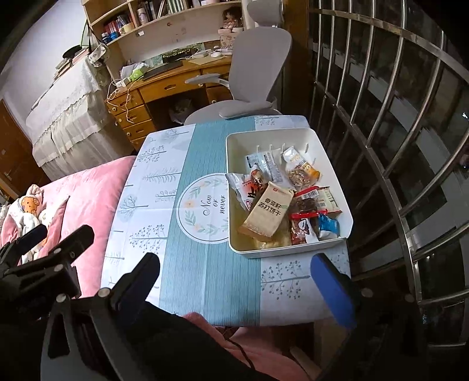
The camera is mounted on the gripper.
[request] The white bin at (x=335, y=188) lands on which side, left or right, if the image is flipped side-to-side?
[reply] left
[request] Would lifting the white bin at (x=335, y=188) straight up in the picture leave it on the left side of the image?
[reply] no
